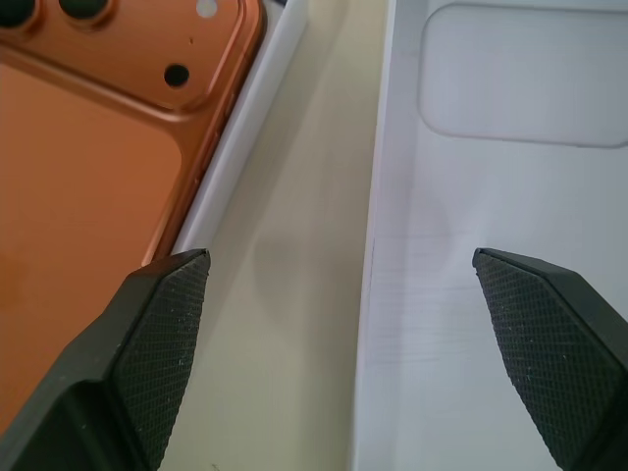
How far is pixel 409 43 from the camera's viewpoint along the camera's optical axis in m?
0.127

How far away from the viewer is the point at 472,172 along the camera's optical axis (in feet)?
0.405

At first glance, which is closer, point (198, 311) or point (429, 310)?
point (198, 311)

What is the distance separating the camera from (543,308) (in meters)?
0.073

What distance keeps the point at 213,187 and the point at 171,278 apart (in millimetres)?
42

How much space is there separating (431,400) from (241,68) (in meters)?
0.115

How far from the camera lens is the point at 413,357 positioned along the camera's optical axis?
0.403ft

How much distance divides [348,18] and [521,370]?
0.117 meters

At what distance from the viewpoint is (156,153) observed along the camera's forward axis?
108 mm

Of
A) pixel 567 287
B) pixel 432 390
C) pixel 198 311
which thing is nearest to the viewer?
pixel 567 287

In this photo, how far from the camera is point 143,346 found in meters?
0.063

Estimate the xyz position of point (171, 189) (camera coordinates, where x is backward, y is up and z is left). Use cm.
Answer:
(-10.7, 1.3, 3.8)

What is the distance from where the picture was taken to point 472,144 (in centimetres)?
12.4

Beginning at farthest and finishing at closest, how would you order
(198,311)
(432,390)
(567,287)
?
(432,390) > (198,311) > (567,287)

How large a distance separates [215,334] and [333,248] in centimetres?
4.8

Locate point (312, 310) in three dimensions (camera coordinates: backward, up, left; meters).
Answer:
(-0.127, -0.025, -0.001)

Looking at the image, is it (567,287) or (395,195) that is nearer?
(567,287)

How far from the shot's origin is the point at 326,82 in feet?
0.426

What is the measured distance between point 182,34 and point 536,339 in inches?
4.58

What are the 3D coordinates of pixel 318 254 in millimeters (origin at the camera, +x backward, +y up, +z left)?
(-128, -6, -3)

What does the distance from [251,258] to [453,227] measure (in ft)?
0.217

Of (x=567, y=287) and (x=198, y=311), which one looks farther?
(x=198, y=311)

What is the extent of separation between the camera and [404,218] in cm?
12.5
